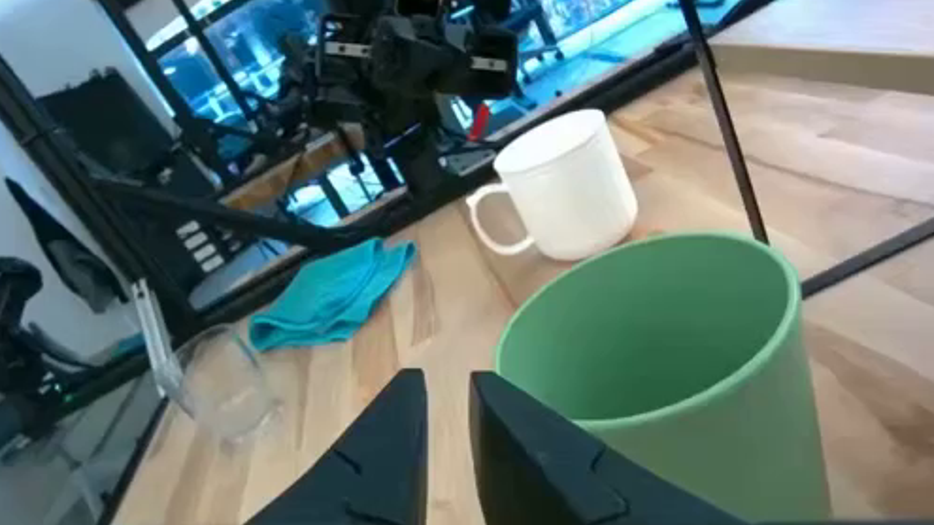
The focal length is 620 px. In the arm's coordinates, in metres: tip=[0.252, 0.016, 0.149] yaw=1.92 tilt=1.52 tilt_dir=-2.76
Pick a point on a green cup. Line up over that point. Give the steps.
Green cup: at (655, 342)
Where the gripper would land: below the picture
Offset right in the picture ≈ 0.048 m
Offset up in the picture ≈ 0.095 m
Picture right, in the arm's axes = (cos(yaw), sin(yaw)) = (cos(1.92), sin(1.92)) = (-0.342, 0.940)
Picture up, in the arm's axes = (-sin(yaw), cos(yaw)) = (-0.940, -0.342)
Move = offset right × picture right + offset up × picture up = 0.048 × (-0.342, 0.940) + 0.095 × (-0.940, -0.342) = (-0.106, 0.013) m
Target = tip + move = (0.252, 0.016) + (-0.106, 0.013) = (0.146, 0.029) m
Length of the move = √((-0.106)² + 0.013²) = 0.107 m
Lined up before the move (within 0.02 m)? 0.107 ≥ 0.02, so no
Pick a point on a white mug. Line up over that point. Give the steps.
White mug: at (559, 167)
Where the gripper would land: below the picture
Offset right in the picture ≈ 0.069 m
Offset up in the picture ≈ 0.330 m
Picture right, in the arm's axes = (cos(yaw), sin(yaw)) = (cos(1.92), sin(1.92)) = (-0.342, 0.940)
Picture up, in the arm's axes = (-sin(yaw), cos(yaw)) = (-0.940, -0.342)
Move = offset right × picture right + offset up × picture up = 0.069 × (-0.342, 0.940) + 0.330 × (-0.940, -0.342) = (-0.334, -0.048) m
Target = tip + move = (0.252, 0.016) + (-0.334, -0.048) = (-0.082, -0.032) m
Length of the move = √((-0.334)² + (-0.048)²) = 0.337 m
Lined up before the move (within 0.02 m)? 0.337 ≥ 0.02, so no
